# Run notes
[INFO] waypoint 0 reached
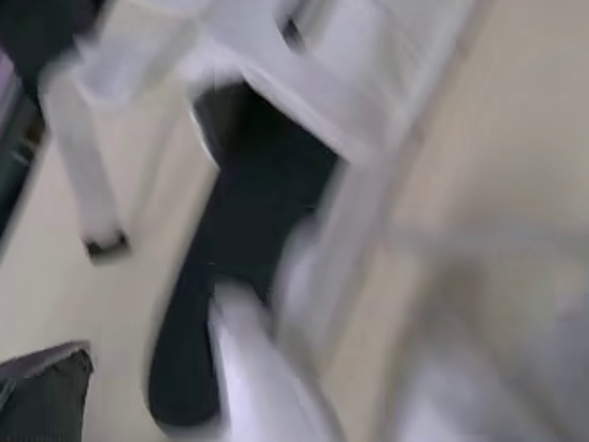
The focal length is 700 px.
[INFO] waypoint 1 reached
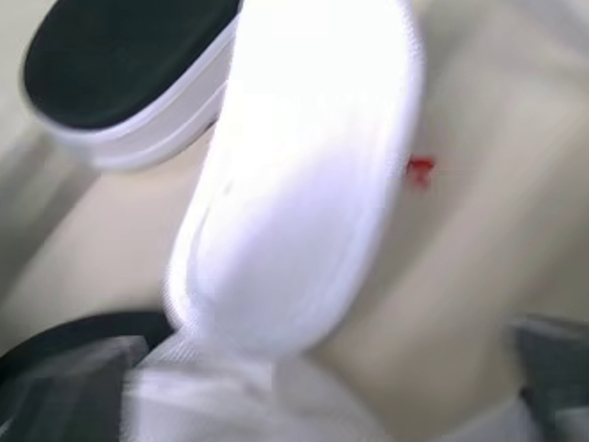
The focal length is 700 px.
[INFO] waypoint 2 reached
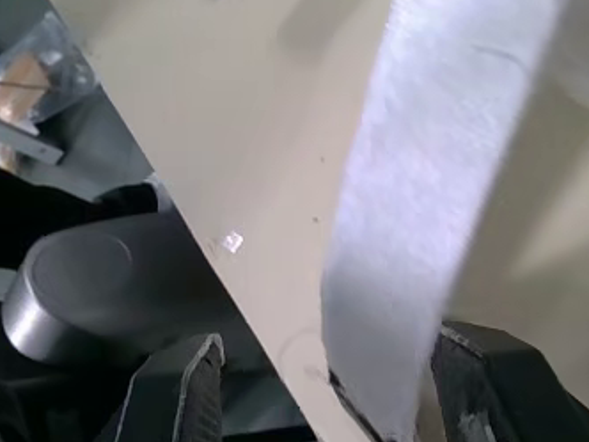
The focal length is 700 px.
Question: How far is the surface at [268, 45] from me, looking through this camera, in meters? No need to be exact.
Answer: 0.19

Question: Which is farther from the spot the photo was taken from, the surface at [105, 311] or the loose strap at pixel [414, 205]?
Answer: surface at [105, 311]

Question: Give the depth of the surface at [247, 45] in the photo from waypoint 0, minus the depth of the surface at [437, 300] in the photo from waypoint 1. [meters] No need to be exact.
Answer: 0.04

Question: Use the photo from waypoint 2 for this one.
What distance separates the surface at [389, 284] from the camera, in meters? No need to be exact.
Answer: 0.11

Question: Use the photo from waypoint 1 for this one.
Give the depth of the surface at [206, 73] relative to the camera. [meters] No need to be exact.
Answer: 0.22

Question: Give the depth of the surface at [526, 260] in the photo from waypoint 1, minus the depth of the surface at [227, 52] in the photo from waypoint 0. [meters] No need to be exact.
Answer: -0.05

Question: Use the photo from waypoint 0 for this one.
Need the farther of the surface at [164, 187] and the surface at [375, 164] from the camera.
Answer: surface at [164, 187]

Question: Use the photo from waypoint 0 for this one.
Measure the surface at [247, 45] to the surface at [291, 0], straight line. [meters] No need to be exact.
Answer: 0.02

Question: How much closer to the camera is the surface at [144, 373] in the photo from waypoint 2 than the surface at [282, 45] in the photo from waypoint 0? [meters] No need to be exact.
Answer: 0.14

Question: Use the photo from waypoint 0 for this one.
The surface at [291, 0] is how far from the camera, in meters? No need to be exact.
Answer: 0.22

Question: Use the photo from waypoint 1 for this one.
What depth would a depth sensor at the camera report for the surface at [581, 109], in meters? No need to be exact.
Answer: 0.20

